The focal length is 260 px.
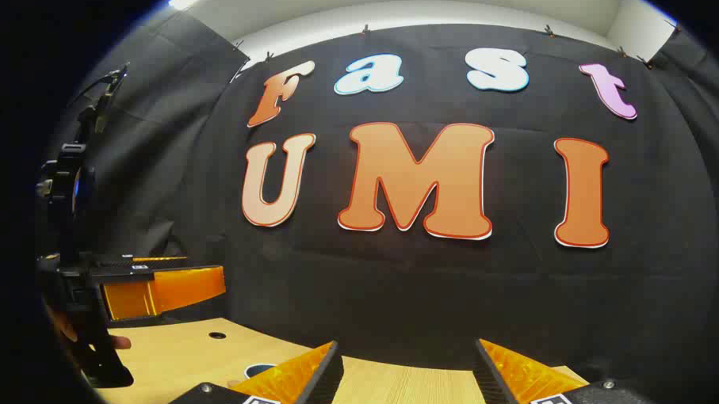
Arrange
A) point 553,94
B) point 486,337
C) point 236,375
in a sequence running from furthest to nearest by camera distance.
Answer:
point 553,94 → point 486,337 → point 236,375

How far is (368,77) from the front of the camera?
0.730 meters

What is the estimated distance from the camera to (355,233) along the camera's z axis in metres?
0.594

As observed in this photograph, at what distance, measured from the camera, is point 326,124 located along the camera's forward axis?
718mm

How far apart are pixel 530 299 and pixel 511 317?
2.38 inches

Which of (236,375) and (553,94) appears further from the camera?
(553,94)

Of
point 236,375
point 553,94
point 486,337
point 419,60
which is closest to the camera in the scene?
point 236,375

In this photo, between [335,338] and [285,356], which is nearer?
[285,356]

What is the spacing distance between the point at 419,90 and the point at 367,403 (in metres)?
0.829

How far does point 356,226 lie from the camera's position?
59.5 cm

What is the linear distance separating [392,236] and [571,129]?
21.43 inches

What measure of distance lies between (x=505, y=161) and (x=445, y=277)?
32.4 centimetres

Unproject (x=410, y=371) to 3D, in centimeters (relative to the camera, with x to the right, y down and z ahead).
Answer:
(9.6, 42.0, 43.6)

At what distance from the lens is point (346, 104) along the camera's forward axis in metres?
0.716

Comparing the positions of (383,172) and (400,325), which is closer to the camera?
(400,325)

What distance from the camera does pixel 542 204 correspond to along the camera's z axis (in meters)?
0.437

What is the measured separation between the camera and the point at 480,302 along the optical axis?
450mm

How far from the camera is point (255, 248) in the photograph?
2.362ft

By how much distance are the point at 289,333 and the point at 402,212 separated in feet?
1.606

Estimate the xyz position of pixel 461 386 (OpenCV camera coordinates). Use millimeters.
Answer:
(186, 410, 345)

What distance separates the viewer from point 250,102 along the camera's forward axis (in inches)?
36.60

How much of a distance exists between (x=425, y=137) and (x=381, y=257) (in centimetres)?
33.6

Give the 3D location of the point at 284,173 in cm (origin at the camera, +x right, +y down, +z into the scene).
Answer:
(-22.3, -9.9, 73.3)
